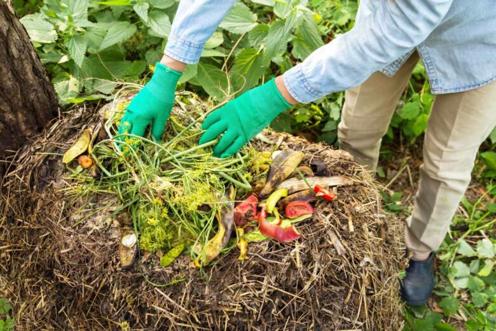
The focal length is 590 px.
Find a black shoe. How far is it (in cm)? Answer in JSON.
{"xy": [418, 281], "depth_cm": 176.1}
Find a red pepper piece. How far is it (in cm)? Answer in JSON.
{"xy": [276, 230], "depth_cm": 129.5}
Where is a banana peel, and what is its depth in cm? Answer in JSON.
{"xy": [222, 231], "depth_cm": 129.5}
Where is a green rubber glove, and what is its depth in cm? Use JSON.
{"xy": [243, 118], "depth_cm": 134.1}
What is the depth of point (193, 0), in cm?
129.3
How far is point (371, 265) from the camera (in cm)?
134.1
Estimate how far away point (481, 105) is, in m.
1.43
